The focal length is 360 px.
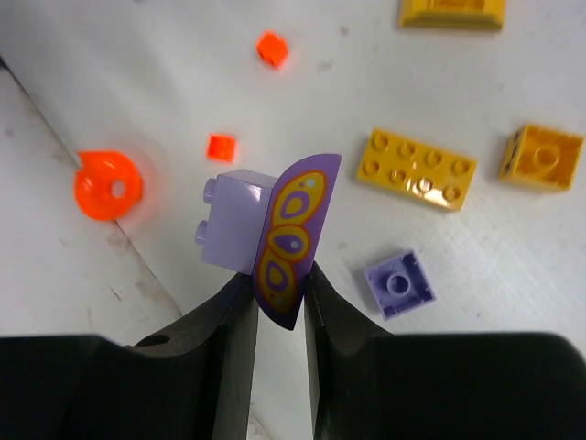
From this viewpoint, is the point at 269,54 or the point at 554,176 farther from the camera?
the point at 269,54

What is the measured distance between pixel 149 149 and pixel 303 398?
0.657 feet

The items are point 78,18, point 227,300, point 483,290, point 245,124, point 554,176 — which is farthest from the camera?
point 78,18

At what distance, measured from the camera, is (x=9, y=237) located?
26.7 centimetres

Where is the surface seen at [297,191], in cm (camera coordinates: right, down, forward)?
(0.1, -1.0, 11.8)

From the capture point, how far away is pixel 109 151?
244 millimetres

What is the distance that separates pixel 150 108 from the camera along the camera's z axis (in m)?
0.259

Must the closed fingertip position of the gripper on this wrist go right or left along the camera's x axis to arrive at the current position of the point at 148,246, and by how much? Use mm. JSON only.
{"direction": "left", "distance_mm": 98}

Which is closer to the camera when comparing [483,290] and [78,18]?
[483,290]

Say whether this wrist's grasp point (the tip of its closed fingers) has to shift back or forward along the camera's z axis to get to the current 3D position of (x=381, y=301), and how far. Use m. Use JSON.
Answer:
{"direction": "forward", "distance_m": 0.066}

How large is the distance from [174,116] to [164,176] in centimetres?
4.3

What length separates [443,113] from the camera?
231 mm

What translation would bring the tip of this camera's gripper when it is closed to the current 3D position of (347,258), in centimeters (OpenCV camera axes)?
(3.9, 0.4, 8.6)

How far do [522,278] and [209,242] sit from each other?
0.196 metres

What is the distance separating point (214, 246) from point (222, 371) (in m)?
0.053

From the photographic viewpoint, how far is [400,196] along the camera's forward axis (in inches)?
9.13

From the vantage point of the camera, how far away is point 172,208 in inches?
9.96

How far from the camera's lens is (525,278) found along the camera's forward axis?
0.220 metres

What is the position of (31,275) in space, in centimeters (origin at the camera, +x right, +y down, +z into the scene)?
(-19.3, 3.9, 26.3)

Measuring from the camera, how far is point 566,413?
0.030 metres

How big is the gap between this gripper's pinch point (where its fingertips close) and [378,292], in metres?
0.089

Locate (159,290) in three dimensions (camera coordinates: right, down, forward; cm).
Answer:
(-9.3, 4.7, 24.9)

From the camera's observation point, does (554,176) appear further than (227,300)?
Yes

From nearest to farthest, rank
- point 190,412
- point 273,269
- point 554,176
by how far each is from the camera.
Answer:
point 190,412, point 273,269, point 554,176

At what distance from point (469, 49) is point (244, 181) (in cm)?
19.6

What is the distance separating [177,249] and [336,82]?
157 mm

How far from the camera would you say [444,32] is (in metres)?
0.233
